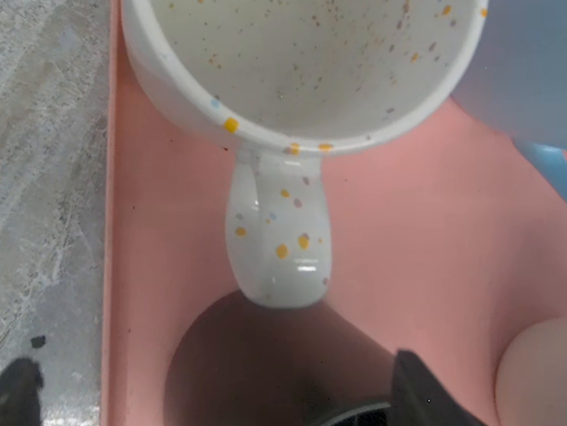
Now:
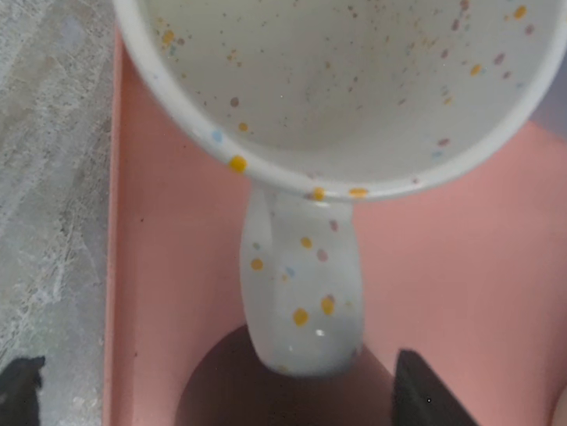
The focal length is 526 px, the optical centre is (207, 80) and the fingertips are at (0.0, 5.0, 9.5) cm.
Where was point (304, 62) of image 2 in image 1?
[276, 65]
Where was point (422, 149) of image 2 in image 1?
[374, 117]
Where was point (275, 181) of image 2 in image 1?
[260, 140]
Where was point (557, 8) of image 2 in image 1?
[472, 4]
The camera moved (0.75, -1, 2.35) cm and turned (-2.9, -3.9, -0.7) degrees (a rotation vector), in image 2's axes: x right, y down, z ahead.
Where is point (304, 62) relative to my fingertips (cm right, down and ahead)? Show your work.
In image 1: (276, 65)
Lens distortion: small
With the camera's turn undone = (276, 65) rotated by (2.9, 3.9, 0.7) degrees = (313, 39)
Disparity in y = 39 - 62 = -23 px
Pixels from centre = 39 - 80 = -41 px
Depth = (focal length * move down - pixels from centre * move ahead) / disparity = (526 * (-1) - (-41) * 2.35) / (-23) = (-526 - (-96.35)) / (-23) = -429.65 / (-23) = 18.7 cm
Right of the camera = (x - centre x) * depth / focal length = (304 - 207) * 18.7 / 526 = 3.4 cm
Down from the camera = (y - centre y) * depth / focal length = (62 - 80) * 18.7 / 526 = -0.6 cm
From the fingertips = (right, down, depth) - fingertips = (3.4, -0.6, 18.7) - (0.0, 5.0, 9.5) = (3.4, -5.6, 9.2) cm
Would the fingertips close on that exact spot? no
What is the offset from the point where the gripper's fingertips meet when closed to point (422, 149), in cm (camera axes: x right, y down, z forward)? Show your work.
In image 1: (374, 117)
Lens distortion: small
With the camera's turn undone = (374, 117) rotated by (2.9, 3.9, 0.7) degrees = (414, 93)
Disparity in y = 93 - 149 = -56 px
Pixels from centre = 93 - 80 = 13 px
Depth = (focal length * move down - pixels from centre * move ahead) / disparity = (526 * (-1) - 13 * 2.35) / (-56) = (-526 - 30.55) / (-56) = -556.55 / (-56) = 9.9 cm
Right of the camera = (x - centre x) * depth / focal length = (422 - 207) * 9.9 / 526 = 4.0 cm
Down from the camera = (y - centre y) * depth / focal length = (149 - 80) * 9.9 / 526 = 1.3 cm
From the fingertips = (right, down, depth) - fingertips = (4.0, 1.3, 9.9) - (0.0, 5.0, 9.5) = (4.0, -3.7, 0.4) cm
Would the fingertips close on that exact spot? no
